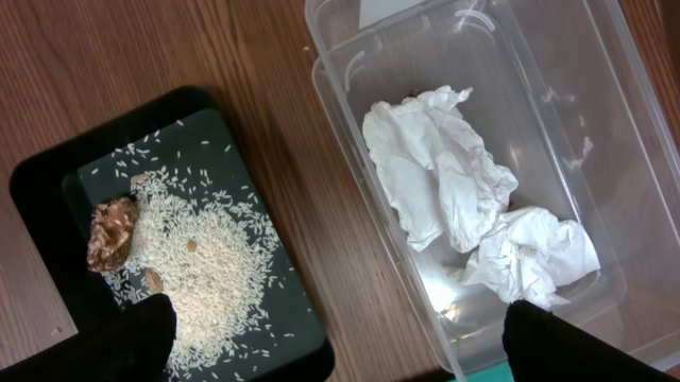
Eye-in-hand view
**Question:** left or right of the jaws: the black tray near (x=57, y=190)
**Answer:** That's left.

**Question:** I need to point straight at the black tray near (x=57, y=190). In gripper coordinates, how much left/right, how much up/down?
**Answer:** Go 25.9 cm to the left and 6.3 cm down.

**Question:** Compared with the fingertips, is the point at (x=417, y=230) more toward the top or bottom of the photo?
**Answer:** The point at (x=417, y=230) is closer to the top edge than the fingertips.

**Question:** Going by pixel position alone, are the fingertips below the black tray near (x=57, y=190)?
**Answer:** Yes.

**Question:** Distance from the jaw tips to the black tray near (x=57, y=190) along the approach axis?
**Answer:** It's 20.9 cm.

